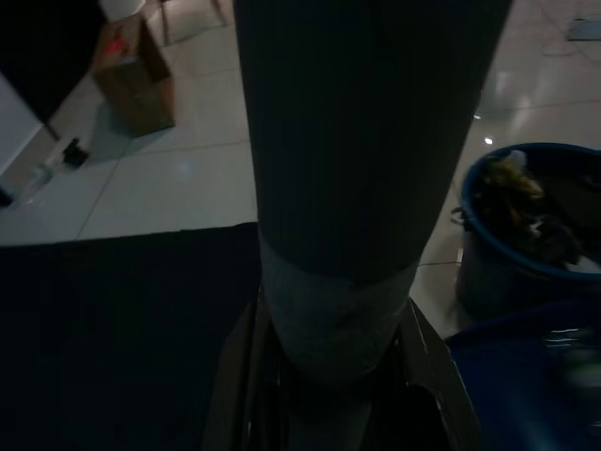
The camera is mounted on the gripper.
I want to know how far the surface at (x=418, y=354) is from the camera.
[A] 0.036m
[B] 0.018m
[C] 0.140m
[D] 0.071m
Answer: [D] 0.071m
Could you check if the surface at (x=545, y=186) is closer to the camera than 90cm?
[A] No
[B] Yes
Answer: [B] Yes
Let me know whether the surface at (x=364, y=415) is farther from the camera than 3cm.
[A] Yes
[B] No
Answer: [A] Yes
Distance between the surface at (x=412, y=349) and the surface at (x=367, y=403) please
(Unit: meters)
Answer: 0.015m
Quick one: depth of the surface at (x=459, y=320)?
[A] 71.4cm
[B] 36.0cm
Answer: [A] 71.4cm
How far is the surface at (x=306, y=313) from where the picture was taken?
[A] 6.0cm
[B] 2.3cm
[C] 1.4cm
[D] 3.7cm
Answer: [A] 6.0cm
